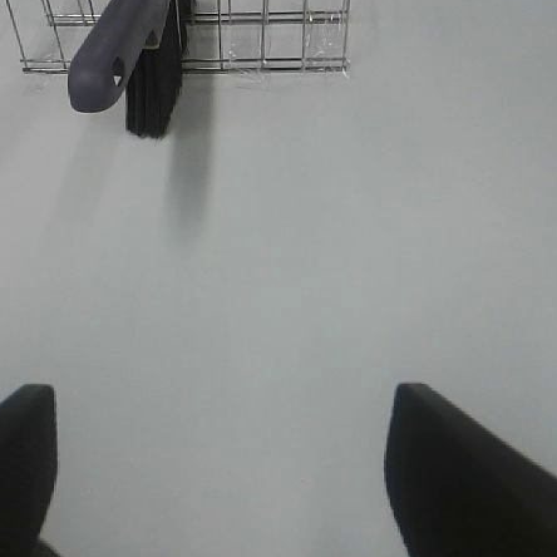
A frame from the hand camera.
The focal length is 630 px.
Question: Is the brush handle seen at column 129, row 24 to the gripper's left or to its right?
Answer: Left for the brush handle seen at column 129, row 24.

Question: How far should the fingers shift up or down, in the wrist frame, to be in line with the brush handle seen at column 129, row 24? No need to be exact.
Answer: Estimate: 3 in up.

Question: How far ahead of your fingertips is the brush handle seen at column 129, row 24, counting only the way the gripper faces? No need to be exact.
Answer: Around 12 in forward.

